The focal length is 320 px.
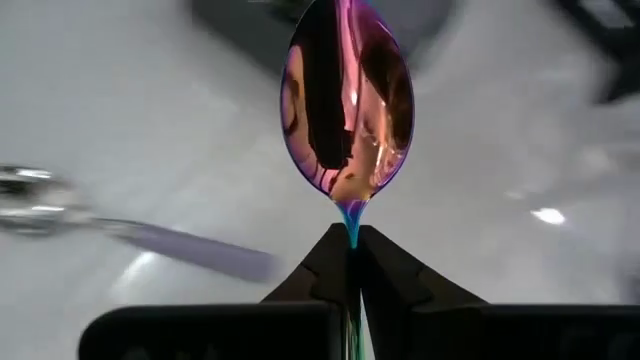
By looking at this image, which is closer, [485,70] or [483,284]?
[483,284]

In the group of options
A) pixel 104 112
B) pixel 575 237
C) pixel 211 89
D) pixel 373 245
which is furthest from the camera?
pixel 575 237

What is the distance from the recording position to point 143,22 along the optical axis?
0.752ft

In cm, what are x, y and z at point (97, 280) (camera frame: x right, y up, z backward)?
(-11.9, -5.1, -16.9)

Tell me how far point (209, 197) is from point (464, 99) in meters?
0.288

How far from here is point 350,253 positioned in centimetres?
8.5

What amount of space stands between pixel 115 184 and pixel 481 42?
0.426 meters

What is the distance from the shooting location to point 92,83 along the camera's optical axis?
20.1 cm

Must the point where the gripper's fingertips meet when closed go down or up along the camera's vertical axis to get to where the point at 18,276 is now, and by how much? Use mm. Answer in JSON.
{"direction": "down", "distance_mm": 27}

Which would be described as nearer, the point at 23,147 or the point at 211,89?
the point at 23,147

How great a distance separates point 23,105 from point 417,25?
11.92 inches

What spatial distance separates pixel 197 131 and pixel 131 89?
0.160 feet

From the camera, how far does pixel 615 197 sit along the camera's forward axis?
41.2 centimetres

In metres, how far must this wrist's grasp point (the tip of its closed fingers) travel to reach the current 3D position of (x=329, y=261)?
0.034

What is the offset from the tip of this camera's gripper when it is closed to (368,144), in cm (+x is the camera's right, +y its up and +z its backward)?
(0.3, 3.1, 1.3)

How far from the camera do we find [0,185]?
156mm

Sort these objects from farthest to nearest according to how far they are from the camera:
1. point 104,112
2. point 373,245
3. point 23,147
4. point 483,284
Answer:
point 483,284 > point 104,112 > point 23,147 > point 373,245

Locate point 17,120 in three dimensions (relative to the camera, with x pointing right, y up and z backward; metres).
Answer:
(-0.170, 0.035, -0.178)

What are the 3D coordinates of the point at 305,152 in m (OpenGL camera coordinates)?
(-0.005, 0.009, -0.097)

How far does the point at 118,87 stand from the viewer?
0.679 feet

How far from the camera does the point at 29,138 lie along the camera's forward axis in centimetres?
17.8

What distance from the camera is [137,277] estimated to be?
0.581 feet

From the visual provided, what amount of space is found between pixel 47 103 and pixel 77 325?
0.127 meters

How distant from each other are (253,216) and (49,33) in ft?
0.560

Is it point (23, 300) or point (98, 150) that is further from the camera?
point (98, 150)

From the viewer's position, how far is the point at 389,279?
0.069 m

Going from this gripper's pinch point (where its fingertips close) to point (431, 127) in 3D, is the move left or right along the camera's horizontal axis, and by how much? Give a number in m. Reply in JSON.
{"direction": "right", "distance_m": 0.096}
